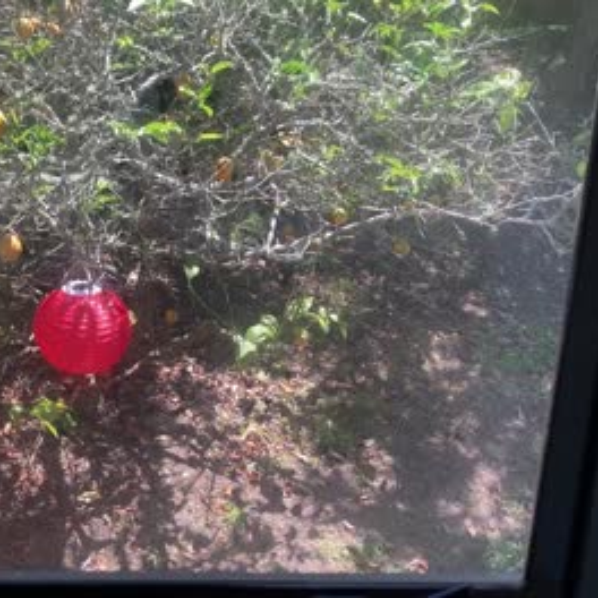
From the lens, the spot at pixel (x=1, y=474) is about 9.4 ft away.
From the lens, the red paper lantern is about 9.2 ft away.
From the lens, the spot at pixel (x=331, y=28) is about 8.8 ft away.
